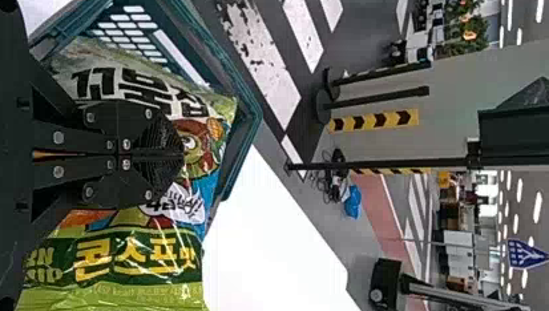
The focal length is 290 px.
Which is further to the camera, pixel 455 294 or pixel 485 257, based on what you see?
pixel 485 257

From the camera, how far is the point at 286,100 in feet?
7.076

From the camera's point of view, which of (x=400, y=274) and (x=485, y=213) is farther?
(x=485, y=213)

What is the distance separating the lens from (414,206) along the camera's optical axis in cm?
664.4

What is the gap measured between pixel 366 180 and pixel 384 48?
255.5cm

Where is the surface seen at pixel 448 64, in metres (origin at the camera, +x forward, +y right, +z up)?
(2.553, 1.554, 0.815)

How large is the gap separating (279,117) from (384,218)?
10.364ft

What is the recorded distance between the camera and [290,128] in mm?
2188

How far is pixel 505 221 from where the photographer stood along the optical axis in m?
9.716

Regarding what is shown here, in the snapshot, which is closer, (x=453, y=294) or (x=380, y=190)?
(x=453, y=294)

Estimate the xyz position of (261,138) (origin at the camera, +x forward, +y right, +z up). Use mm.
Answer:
(1874, -87, 108)

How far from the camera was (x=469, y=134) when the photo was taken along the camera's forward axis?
222.7cm

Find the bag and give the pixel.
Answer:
(137, 261)

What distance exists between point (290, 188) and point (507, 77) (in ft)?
6.062

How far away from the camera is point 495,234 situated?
981.6 centimetres

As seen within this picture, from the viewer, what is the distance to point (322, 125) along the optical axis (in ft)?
8.702

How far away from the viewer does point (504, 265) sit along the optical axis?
9614mm

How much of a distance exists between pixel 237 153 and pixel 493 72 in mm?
2704
